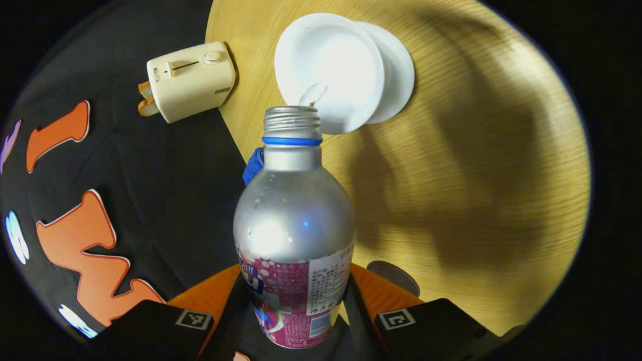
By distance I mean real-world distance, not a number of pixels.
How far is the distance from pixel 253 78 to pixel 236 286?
12.14 inches

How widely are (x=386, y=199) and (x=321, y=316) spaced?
137mm

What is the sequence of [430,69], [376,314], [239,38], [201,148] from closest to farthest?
[376,314] < [430,69] < [239,38] < [201,148]

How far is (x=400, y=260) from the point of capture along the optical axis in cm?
21.1

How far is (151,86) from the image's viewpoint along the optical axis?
0.653ft

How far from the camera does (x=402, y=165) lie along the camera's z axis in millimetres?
161

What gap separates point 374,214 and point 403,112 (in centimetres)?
12.9

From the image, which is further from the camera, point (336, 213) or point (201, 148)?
point (201, 148)

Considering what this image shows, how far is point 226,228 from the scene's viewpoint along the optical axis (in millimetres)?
354

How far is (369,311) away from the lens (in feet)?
0.247

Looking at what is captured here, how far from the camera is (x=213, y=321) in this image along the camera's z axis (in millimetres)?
56

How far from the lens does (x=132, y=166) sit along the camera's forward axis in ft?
0.865

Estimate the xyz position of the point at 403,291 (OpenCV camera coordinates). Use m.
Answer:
(0.050, 0.070, 0.090)

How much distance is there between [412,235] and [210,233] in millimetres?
346

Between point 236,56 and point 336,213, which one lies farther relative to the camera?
point 236,56

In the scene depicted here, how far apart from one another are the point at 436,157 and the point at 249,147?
13.51 inches

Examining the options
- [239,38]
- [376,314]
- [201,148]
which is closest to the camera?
[376,314]

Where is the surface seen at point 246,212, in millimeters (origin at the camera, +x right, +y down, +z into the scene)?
(-34, 16, 84)

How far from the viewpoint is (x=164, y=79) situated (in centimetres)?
20.5

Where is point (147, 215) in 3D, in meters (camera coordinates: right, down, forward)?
(-0.319, 0.074, 0.258)

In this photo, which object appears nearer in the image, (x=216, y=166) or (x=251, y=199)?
(x=251, y=199)

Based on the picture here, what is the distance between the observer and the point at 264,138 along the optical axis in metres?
0.089

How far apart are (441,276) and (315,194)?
0.199 metres
